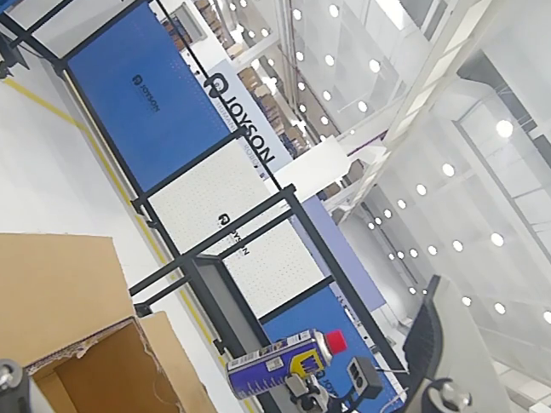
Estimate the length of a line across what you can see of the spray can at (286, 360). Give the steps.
True size ≈ 19.1 cm
Edge pixels: (230, 382), (344, 339)
Size in pixels = √((344 − 230)² + (382 − 339)²) = 122 px
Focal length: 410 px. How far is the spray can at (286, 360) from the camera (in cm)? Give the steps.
Depth = focal length × true size / size in pixels = 410 × 19.1 / 122 = 64.2 cm
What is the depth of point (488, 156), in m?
5.313
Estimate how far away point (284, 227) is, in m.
3.208
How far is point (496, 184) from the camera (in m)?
5.343
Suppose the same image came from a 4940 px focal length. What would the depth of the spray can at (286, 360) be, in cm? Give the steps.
Depth = focal length × true size / size in pixels = 4940 × 19.1 / 122 = 773.4 cm
